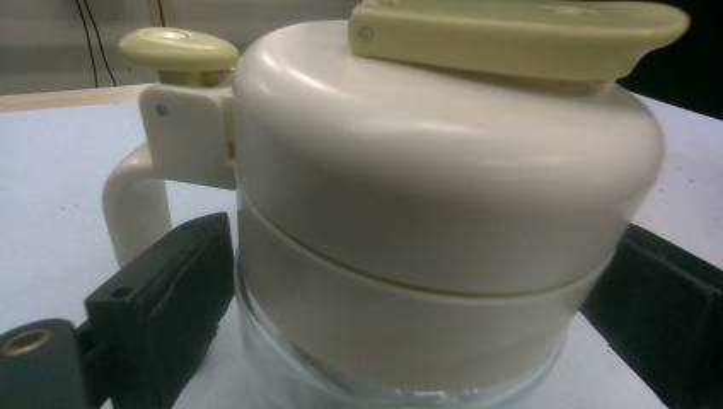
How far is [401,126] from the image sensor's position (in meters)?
0.042

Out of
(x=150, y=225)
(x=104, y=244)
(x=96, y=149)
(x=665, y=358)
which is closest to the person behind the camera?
(x=665, y=358)

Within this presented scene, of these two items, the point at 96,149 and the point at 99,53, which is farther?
the point at 99,53

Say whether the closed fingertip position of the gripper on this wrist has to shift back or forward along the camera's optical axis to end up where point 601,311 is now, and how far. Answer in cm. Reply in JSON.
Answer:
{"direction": "back", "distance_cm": 3.7}

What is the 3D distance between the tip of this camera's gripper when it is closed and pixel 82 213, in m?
0.174

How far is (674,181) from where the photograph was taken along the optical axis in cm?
30.5

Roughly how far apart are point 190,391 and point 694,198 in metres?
0.361

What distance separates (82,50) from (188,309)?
140.2 cm

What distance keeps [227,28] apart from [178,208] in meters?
1.363

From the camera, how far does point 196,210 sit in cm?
20.5

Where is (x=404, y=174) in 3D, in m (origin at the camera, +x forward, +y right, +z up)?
(0.041, 0.005, 0.003)

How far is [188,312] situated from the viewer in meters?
0.070

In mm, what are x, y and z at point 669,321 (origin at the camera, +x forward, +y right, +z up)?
(63, 53, -20)

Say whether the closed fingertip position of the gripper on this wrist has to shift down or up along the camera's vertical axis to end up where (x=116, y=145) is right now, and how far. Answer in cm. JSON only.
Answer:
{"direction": "up", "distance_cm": 4.7}

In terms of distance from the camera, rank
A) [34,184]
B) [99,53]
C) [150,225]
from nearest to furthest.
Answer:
[150,225]
[34,184]
[99,53]

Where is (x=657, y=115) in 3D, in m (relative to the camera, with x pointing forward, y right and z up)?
(0.440, 0.355, 0.108)

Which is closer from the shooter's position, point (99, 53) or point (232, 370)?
point (232, 370)

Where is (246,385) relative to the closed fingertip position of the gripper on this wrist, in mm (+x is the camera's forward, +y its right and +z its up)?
(18, -51, -57)

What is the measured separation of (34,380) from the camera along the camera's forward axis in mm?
47

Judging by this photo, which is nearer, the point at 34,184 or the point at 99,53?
the point at 34,184

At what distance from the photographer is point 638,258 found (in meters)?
0.068

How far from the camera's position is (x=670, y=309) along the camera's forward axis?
0.206ft

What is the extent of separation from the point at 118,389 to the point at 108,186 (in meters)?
0.046

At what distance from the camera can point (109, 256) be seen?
0.171 meters

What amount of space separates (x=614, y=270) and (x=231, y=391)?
12.4cm

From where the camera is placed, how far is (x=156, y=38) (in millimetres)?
68

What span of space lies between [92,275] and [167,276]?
0.131 meters
